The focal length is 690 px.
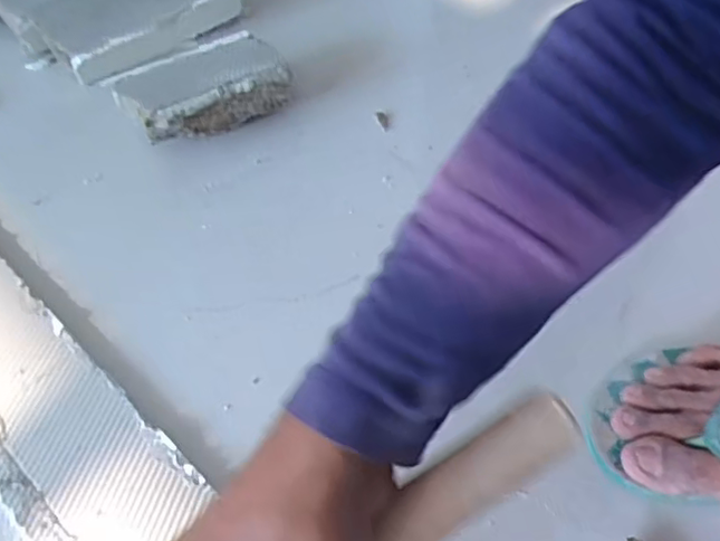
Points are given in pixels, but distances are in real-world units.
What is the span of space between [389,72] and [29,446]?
0.463 m

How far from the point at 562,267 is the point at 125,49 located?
0.540 meters

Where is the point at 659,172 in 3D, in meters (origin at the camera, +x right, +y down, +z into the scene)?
(0.123, -0.040, 0.285)

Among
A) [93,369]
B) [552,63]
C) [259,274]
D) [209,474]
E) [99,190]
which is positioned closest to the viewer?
[552,63]

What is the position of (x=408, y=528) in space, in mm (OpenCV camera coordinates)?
(20, 107, 289)

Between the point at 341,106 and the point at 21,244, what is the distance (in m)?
0.298

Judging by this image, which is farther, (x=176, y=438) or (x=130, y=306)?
(x=130, y=306)

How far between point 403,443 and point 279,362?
224 mm

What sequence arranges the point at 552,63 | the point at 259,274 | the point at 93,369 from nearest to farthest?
the point at 552,63, the point at 93,369, the point at 259,274

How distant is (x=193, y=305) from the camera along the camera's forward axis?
0.516 metres

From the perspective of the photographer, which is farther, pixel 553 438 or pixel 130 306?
pixel 130 306

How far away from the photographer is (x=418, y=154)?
24.31 inches

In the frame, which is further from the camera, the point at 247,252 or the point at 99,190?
the point at 99,190

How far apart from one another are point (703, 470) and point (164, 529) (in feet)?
1.033

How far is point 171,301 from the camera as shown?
52.0 cm

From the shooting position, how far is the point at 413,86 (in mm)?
679

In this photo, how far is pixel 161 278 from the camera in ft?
1.764

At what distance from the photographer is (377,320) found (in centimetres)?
26.7

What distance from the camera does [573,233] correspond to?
274mm

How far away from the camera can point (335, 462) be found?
0.257 m

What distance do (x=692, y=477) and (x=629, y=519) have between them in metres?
0.044

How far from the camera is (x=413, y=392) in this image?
0.878ft

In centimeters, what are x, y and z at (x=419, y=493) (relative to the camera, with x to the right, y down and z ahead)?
(2.5, 9.4, 29.3)
